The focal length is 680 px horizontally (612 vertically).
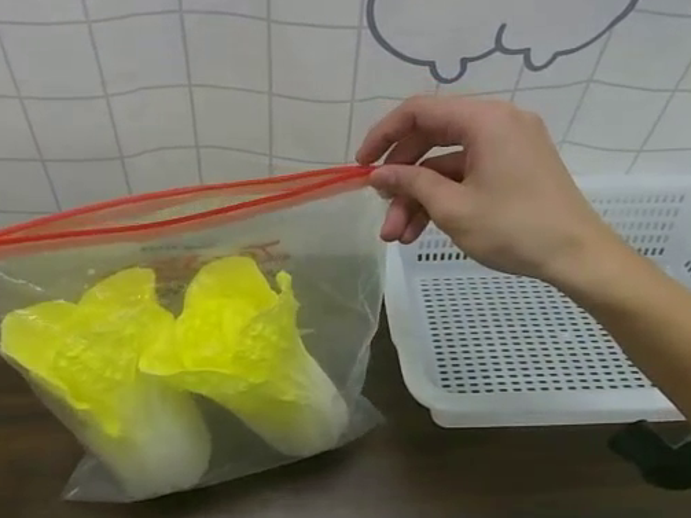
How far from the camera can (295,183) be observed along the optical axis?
39.3 cm

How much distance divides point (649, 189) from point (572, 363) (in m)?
0.26

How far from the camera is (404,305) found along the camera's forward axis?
0.54 metres

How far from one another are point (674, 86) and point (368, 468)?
43.6 centimetres

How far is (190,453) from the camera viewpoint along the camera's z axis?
1.528 ft

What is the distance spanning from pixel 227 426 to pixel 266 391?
9.9 centimetres

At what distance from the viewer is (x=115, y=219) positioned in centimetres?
36.9

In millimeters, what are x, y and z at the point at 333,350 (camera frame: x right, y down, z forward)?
(-10, 78, 525)

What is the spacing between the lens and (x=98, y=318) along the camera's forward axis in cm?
37.7

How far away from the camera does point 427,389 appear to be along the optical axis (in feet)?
1.59

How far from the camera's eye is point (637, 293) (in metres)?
0.31

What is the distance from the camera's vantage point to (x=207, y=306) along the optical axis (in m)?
0.44

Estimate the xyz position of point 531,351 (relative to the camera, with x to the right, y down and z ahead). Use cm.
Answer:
(14.0, 7.7, 52.1)

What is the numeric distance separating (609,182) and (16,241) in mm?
541

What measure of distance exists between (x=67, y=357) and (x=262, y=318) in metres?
0.11

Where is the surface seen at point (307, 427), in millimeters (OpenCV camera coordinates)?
(-27, 129, 470)

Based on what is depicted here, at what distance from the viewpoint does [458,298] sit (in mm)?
552
